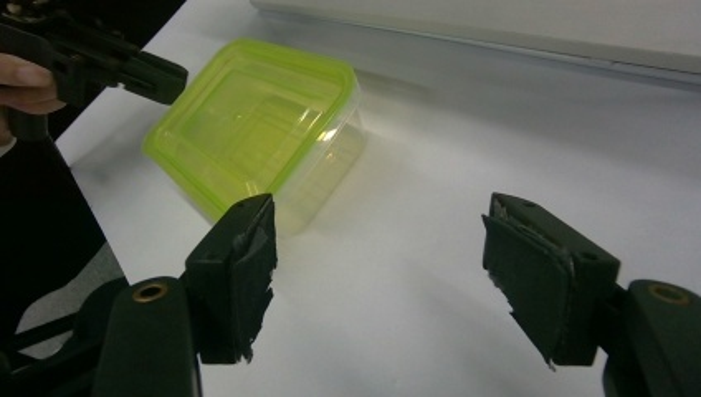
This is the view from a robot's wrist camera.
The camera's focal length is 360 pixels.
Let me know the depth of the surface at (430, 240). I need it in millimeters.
~183 millimeters.

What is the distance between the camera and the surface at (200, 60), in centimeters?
~39.3 centimeters.

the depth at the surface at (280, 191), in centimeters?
~18.7 centimeters.

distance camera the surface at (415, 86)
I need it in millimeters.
~234 millimeters.

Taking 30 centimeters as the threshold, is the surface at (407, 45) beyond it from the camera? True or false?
False.

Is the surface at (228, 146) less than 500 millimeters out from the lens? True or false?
True.

